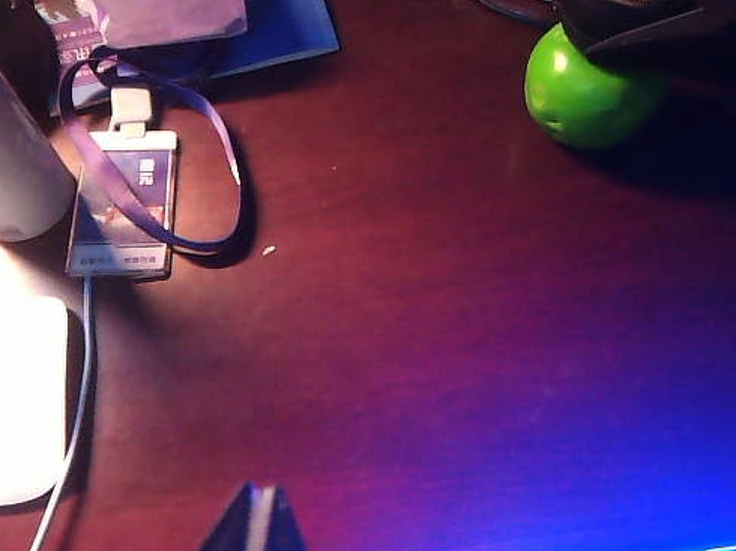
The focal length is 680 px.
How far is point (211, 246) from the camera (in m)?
0.41
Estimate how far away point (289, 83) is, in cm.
48.0
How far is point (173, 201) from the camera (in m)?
0.44
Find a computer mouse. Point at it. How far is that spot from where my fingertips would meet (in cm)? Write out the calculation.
Where the fingertips would meet: pixel (260, 497), depth ≈ 9.5 cm
Computer mouse: pixel (11, 358), depth ≈ 38.0 cm
Ahead = object depth − fingertip depth = 38.0 − 9.5 = 28.5 cm
Right of the fingertips ≈ -16.6 cm
Down from the fingertips ≈ 3.6 cm
Straight-line distance = √(ahead² + right² + down²) = √(28.5² + (-16.6)² + 3.6²) = 33.2 cm
